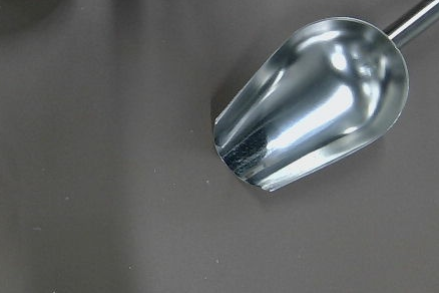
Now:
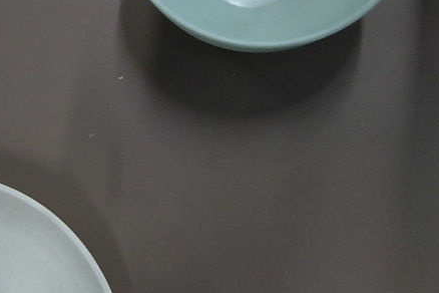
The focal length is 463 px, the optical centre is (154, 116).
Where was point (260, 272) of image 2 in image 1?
[32, 128]
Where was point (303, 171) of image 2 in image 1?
[50, 61]
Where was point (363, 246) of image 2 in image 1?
[91, 100]
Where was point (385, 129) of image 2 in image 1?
[96, 26]
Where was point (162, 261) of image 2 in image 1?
out of view
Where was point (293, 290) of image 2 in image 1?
[53, 135]
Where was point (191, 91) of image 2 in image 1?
out of view
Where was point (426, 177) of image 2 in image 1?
[123, 51]
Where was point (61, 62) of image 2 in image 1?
out of view
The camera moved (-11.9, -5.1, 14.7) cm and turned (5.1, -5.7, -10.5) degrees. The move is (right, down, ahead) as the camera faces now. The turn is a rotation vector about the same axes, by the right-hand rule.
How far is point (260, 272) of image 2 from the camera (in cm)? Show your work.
Match in image 1: (32, 128)
Lens distortion: small
With the camera's turn undone = (32, 128) rotated by (-5.1, 5.7, 10.5) degrees = (76, 151)
Shift in x = 76 − 260 = -184 px
Pixels from centre = 76 − 154 = -78 px
Depth = (focal length × move right − pixels from centre × move ahead) ÷ shift = (463 × (-11.9) − (-78) × 14.7) ÷ (-184) = (-5509.7 − (-1146.6)) ÷ (-184) = -4363.1 ÷ (-184) = 23.7 cm
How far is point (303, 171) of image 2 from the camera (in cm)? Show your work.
Match in image 1: (50, 61)
Lens distortion: small
With the camera's turn undone = (50, 61) rotated by (-5.1, 5.7, 10.5) degrees = (106, 89)
Shift in x = 106 − 303 = -197 px
Pixels from centre = 106 − 154 = -48 px
Depth = (focal length × move right − pixels from centre × move ahead) ÷ shift = (463 × (-11.9) − (-48) × 14.7) ÷ (-197) = (-5509.7 − (-705.6)) ÷ (-197) = -4804.1 ÷ (-197) = 24.4 cm
